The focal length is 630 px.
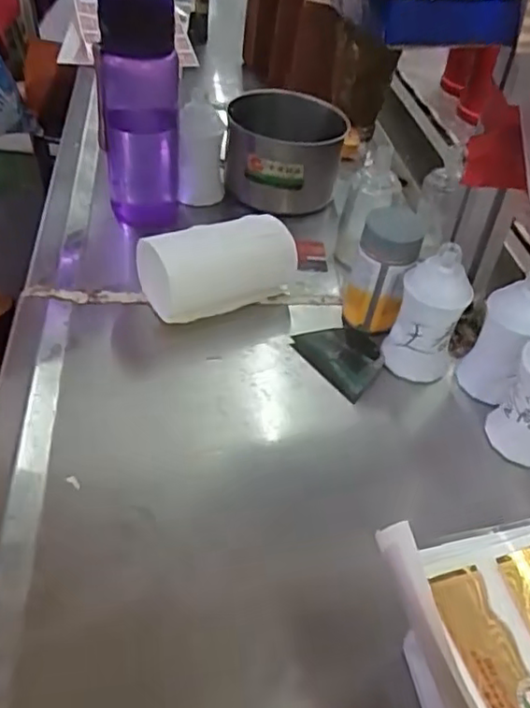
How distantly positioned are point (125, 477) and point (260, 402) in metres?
0.117

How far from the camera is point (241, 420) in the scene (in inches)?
19.26

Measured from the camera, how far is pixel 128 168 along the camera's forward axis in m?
0.643

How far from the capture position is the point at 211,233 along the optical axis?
0.572 metres

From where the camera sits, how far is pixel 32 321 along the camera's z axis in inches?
21.07

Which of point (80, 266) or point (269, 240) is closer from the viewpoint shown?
point (269, 240)

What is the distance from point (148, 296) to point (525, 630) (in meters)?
0.410

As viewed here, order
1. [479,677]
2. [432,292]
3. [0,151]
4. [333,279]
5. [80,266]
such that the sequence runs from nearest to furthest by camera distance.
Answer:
[479,677] → [432,292] → [333,279] → [80,266] → [0,151]

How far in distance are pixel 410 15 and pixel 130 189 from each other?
38.1 cm

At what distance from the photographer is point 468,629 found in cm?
31.7

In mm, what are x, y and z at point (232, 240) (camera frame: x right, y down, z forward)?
(-30, -104, 571)

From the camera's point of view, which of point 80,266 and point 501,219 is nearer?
point 501,219

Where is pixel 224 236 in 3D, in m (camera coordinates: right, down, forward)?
(-0.037, -0.108, 0.572)

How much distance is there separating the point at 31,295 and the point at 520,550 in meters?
0.430

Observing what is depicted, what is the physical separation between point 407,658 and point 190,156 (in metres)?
0.521

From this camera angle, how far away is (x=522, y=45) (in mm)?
375

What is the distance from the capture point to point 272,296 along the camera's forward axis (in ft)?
1.947

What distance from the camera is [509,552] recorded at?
1.146ft

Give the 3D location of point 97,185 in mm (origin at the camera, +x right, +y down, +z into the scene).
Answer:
(-177, -179, 668)

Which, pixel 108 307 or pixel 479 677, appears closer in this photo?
pixel 479 677

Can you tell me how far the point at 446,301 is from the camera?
1.574 feet

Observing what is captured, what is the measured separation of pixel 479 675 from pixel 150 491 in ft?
0.892

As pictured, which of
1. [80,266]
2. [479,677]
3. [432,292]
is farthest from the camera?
[80,266]
